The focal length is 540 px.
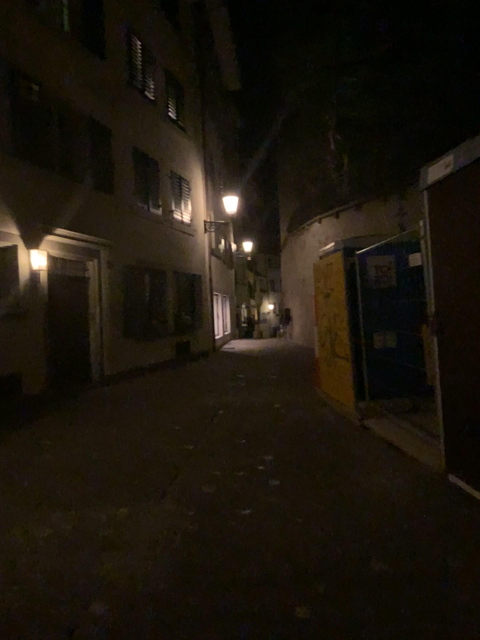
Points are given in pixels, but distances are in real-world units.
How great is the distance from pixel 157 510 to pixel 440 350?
97.3 inches

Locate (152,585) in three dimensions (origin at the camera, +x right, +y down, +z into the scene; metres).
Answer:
(-0.49, 1.53, 3.01)

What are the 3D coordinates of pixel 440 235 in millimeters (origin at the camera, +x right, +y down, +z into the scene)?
(1456, -565, 3873)

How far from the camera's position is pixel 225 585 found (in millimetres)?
2951

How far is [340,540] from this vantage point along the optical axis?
3.37 metres

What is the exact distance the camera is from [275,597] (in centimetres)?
279

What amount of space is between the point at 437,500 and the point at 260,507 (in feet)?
4.27

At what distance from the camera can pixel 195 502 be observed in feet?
13.8

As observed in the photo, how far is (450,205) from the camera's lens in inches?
150

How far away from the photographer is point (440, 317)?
4023 mm

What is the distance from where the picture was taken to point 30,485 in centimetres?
462

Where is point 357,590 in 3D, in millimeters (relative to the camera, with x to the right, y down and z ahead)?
(618, 1443, 2787)

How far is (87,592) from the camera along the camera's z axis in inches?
117

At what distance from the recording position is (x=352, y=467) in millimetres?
4879
